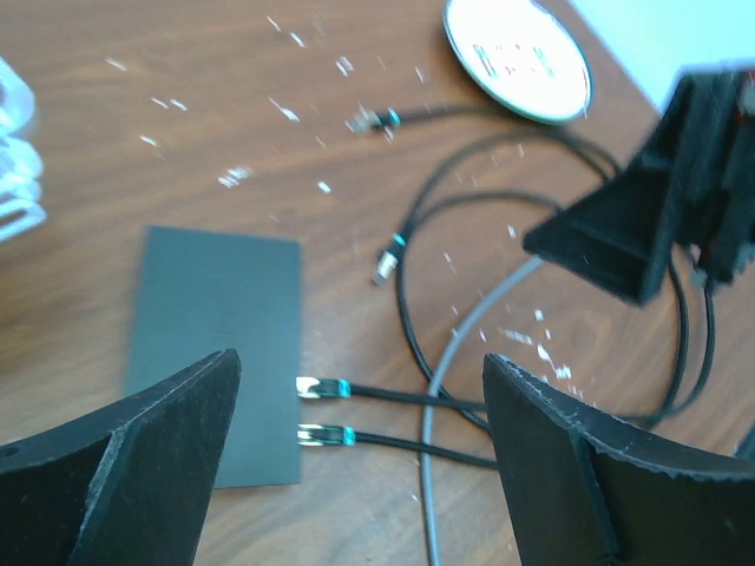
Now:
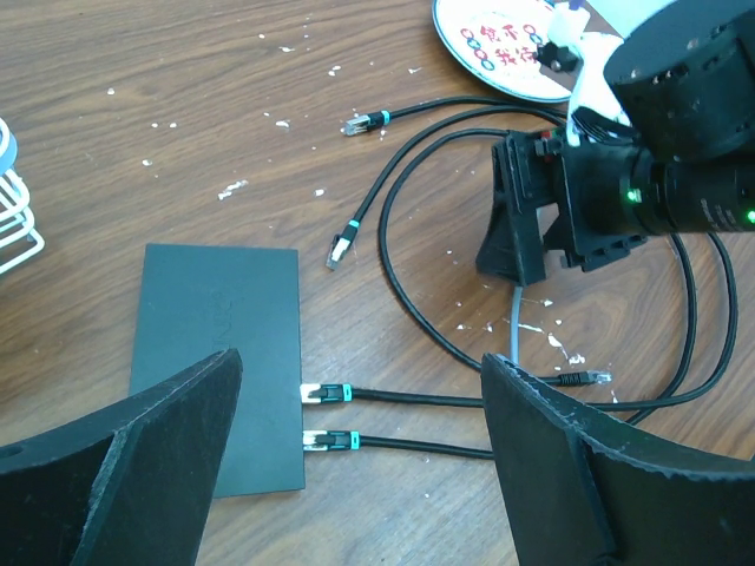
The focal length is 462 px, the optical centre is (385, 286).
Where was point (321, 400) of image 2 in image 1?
[318, 395]
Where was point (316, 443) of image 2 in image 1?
[311, 438]
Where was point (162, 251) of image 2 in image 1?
[163, 234]
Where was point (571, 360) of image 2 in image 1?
[558, 372]
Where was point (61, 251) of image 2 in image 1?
[57, 224]
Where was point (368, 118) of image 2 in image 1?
[377, 118]
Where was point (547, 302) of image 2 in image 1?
[539, 313]
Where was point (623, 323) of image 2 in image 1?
[607, 339]
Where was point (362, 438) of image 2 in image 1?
[357, 434]
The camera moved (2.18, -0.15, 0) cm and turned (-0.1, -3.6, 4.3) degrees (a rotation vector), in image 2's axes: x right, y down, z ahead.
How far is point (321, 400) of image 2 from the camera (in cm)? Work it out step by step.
Match in image 1: (318, 395)
Lens distortion: small
Corrected for the turn = (318, 395) rotated by (0.1, 3.6, -4.3) degrees = (356, 397)
Parallax in x = 356 − 321 = 35 px
Pixels from centre = 356 − 385 = -29 px
Depth = (focal length × move right − pixels from centre × move ahead) / parallax = (462 × 2.18 − (-29) × 0) / 35 = (1007.16 − 0) / 35 = 1007.16 / 35 = 28.8 cm
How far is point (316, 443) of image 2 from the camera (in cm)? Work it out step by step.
Match in image 1: (311, 438)
Lens distortion: small
Corrected for the turn = (311, 438) rotated by (0.1, 3.6, -4.3) degrees = (352, 440)
Parallax in x = 352 − 316 = 36 px
Pixels from centre = 352 − 385 = -33 px
Depth = (focal length × move right − pixels from centre × move ahead) / parallax = (462 × 2.18 − (-33) × 0) / 36 = (1007.16 − 0) / 36 = 1007.16 / 36 = 28.0 cm
